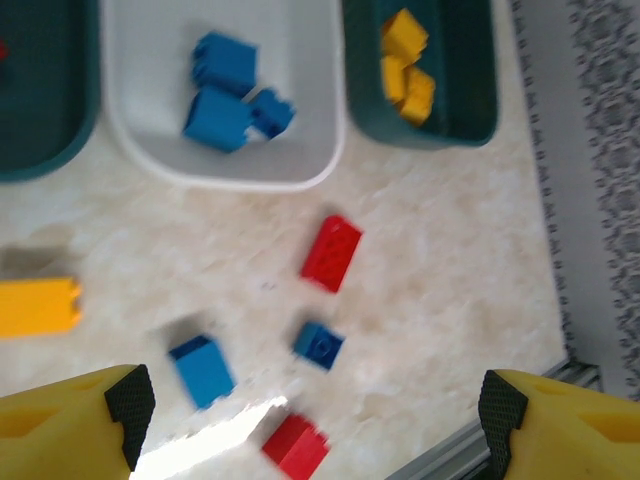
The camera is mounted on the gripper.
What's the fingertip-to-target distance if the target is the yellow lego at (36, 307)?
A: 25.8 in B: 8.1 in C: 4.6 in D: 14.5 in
B
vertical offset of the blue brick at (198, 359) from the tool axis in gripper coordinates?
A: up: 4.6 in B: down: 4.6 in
B
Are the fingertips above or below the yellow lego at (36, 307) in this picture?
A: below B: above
A
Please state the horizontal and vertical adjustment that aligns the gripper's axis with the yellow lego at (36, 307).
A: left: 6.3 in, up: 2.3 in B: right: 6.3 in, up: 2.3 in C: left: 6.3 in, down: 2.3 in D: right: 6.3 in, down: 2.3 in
C
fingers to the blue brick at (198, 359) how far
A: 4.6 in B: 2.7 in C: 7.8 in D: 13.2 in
C
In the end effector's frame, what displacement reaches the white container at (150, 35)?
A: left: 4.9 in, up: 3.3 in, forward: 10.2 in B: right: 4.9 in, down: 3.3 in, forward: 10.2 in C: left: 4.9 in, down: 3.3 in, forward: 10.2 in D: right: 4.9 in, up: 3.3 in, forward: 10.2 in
A
